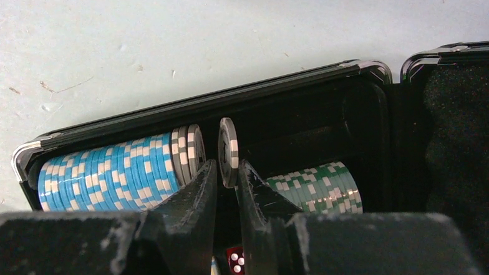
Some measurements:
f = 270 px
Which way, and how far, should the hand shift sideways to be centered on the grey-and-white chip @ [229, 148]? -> Right by 0.2 cm.
